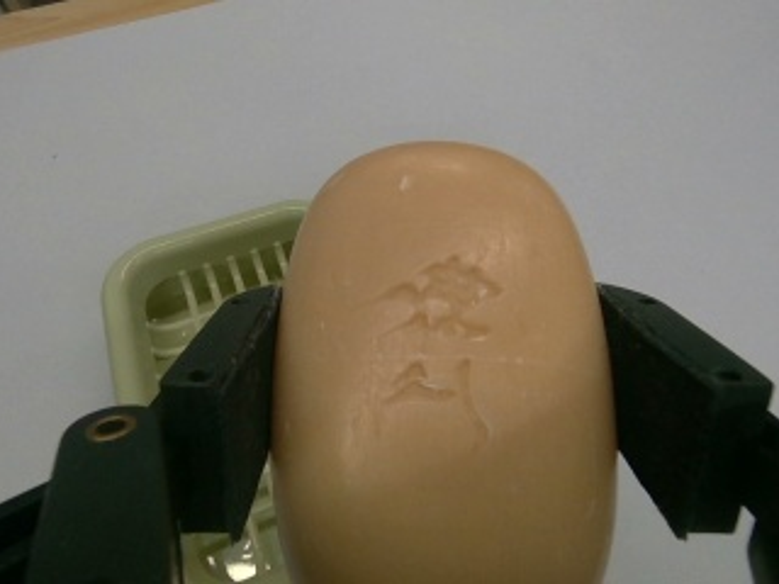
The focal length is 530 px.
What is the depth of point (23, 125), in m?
0.250
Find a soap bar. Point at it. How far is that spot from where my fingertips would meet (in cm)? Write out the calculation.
Where the fingertips would meet: pixel (425, 327), depth ≈ 11.4 cm
Soap bar: pixel (446, 436), depth ≈ 7.0 cm
Forward = object depth - fingertip depth = 7.0 - 11.4 = -4.4 cm
Right of the fingertips ≈ -0.1 cm
Down from the fingertips ≈ 1.2 cm
Distance = √(forward² + right² + down²) = √((-4.4)² + (-0.1)² + 1.2²) = 4.6 cm
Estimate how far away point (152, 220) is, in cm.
22.4
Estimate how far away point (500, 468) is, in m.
0.069
